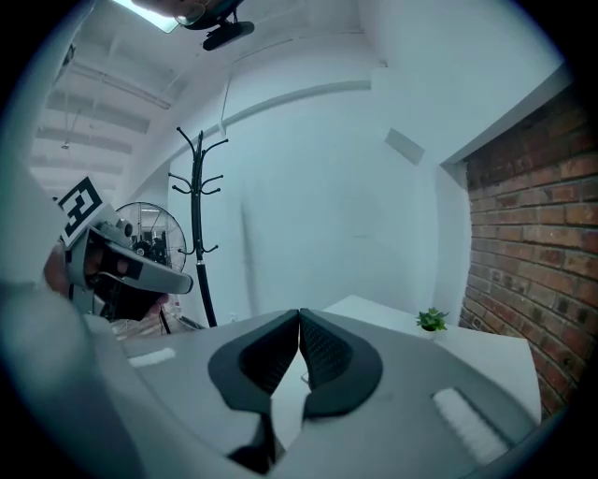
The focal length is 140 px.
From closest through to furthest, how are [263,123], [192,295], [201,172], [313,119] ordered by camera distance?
[201,172] < [313,119] < [263,123] < [192,295]

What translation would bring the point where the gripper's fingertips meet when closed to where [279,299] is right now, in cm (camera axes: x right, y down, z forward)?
(-12.8, 36.9, 83.9)

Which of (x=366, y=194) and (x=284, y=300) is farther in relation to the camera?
(x=284, y=300)

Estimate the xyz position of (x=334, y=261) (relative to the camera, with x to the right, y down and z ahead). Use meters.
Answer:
(0.206, 0.129, 0.816)

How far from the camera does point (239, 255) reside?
103.2 cm

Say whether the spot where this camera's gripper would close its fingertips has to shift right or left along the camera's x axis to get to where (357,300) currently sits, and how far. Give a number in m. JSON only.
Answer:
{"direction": "right", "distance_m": 0.294}

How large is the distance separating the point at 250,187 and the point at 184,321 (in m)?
1.935

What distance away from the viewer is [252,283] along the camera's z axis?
3.312 ft

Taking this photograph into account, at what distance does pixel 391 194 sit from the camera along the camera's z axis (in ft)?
2.277

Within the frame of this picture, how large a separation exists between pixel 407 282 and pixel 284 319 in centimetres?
88.7

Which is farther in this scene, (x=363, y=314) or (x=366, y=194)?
(x=366, y=194)

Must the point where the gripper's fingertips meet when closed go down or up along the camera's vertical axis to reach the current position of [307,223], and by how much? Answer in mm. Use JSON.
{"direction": "up", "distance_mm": 153}

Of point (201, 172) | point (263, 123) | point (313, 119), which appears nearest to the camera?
point (201, 172)

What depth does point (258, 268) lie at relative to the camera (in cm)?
98.4

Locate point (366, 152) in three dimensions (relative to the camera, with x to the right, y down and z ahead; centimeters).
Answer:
(40.0, -51.3, 71.7)

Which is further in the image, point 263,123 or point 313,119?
point 263,123

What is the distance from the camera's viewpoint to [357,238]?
2.522ft

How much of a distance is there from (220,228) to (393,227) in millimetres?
1238

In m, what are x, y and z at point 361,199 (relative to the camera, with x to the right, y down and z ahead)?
(0.351, -0.225, 0.749)

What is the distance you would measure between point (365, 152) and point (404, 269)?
720 millimetres

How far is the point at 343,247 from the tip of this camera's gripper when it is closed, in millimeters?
737

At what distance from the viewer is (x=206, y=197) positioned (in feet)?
3.681

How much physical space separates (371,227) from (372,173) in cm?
31.4

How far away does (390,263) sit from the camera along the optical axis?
2.343ft

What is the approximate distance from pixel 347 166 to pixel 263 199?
582mm

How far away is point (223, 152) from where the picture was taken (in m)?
1.046

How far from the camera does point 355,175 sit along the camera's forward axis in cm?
74.9
